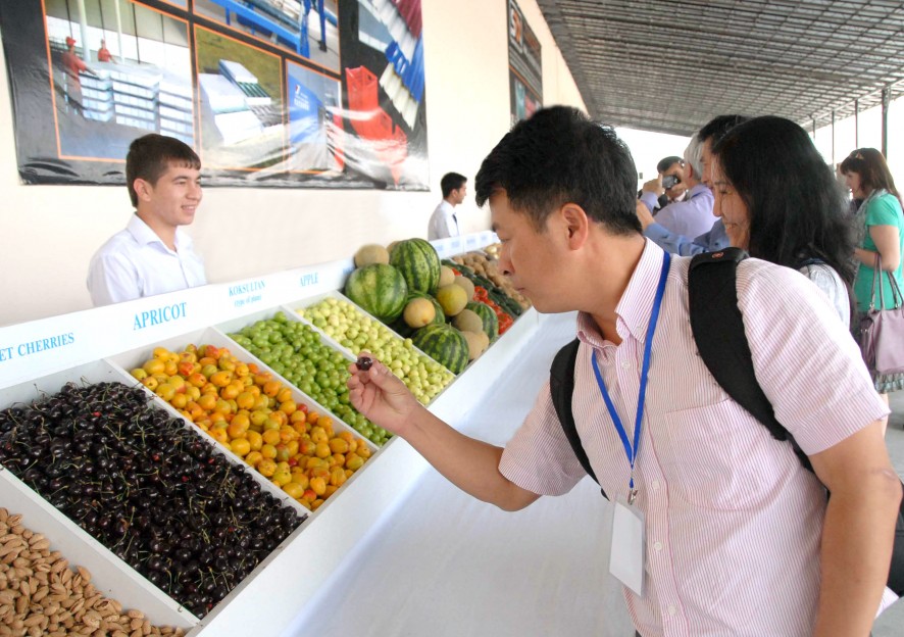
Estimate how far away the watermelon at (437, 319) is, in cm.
362.3
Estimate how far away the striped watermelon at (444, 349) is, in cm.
328.7
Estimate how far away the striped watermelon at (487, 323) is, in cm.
407.8
